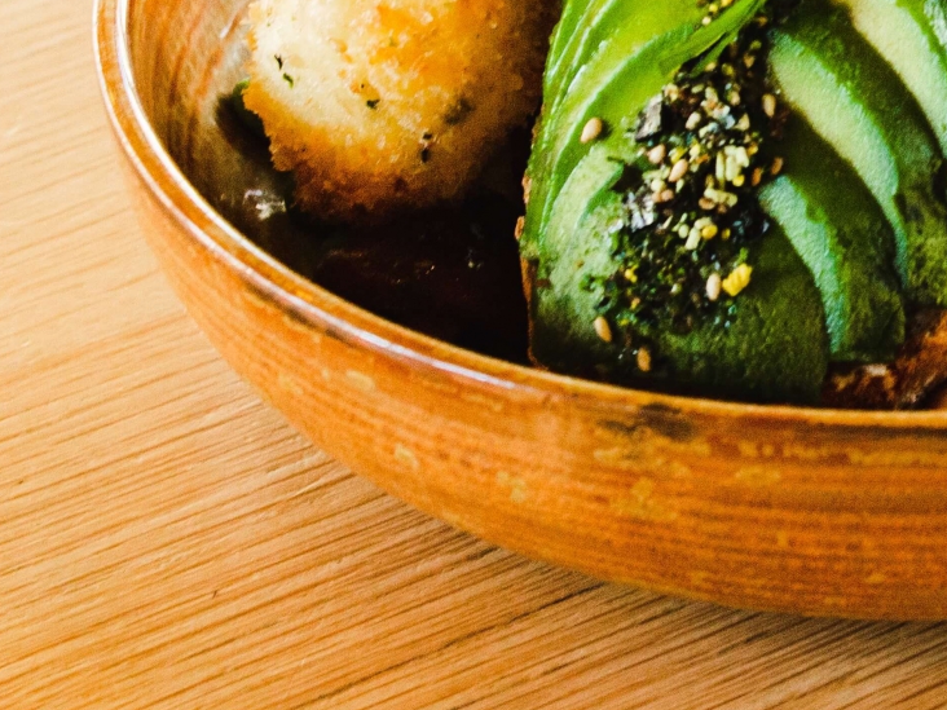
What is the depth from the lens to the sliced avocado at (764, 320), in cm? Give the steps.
Edge pixels: (769, 227), (768, 401)
Actual size across the view ≈ 2.4 cm
Size in pixels = √((769 - 768)² + (401 - 227)²) = 174 px
Focal length ≈ 4280 px
Distance = focal length · actual size / size in pixels = 4280 · 2.4 / 174 = 59.0 cm
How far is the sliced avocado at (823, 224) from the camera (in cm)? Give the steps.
Edge pixels: (786, 128), (891, 357)
Actual size across the view ≈ 3.4 cm
Size in pixels = √((891 - 786)² + (357 - 128)²) = 252 px
Distance = focal length · actual size / size in pixels = 4280 · 3.4 / 252 = 57.7 cm
